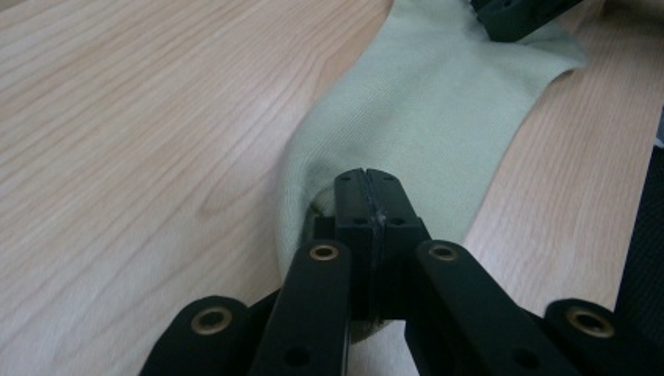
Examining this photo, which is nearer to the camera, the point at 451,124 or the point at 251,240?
the point at 251,240

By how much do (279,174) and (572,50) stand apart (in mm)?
155

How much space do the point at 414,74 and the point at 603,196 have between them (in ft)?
0.290

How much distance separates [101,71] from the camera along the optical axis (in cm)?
12.6

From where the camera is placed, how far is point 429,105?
136 mm

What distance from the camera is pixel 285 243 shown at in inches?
3.62

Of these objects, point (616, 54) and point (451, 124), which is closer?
point (451, 124)

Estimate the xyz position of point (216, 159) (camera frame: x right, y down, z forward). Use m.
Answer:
(-0.039, -0.010, 0.116)

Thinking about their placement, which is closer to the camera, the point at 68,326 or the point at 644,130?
the point at 68,326

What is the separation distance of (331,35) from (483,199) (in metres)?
0.096

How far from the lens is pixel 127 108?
12.0 centimetres

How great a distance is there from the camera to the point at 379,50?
0.483 ft

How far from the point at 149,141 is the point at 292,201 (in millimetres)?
59

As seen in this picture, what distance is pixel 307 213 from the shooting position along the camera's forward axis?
9.5 centimetres

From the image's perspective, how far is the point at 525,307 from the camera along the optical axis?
4.18 inches

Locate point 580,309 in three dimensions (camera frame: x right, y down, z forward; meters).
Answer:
(0.042, 0.020, 0.057)

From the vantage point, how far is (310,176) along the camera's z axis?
100 millimetres

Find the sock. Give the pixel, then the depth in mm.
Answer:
[439,102], 138 mm
